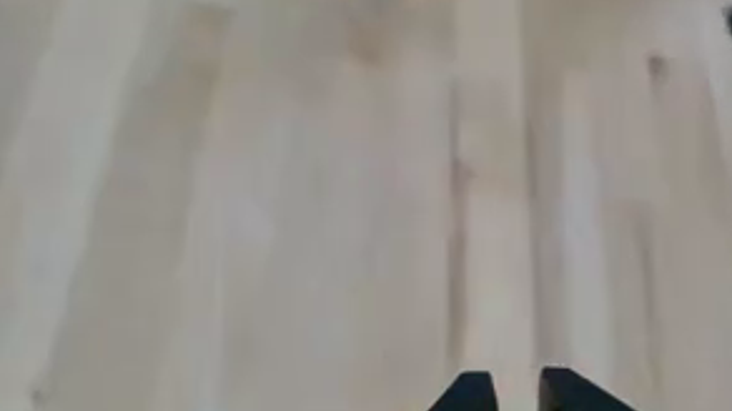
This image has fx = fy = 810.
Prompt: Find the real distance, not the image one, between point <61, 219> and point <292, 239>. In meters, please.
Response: 0.114 m

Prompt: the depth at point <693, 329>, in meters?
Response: 0.446 m

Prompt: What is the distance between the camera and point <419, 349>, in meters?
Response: 0.411 m

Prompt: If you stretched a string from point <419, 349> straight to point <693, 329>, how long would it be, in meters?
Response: 0.163 m

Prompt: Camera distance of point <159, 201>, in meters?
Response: 0.433 m

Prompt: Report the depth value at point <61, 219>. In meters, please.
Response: 0.418 m

